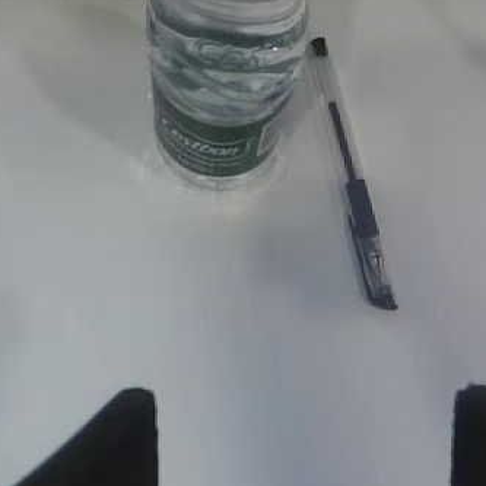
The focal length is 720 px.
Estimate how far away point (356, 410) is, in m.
0.334
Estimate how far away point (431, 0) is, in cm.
40.7
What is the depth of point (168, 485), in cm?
31.3
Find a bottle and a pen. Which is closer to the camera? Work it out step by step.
Bottle: at (226, 6), depth ≈ 23.4 cm
Pen: at (362, 225), depth ≈ 35.6 cm
Compare the depths: 23.4 < 35.6
Answer: bottle
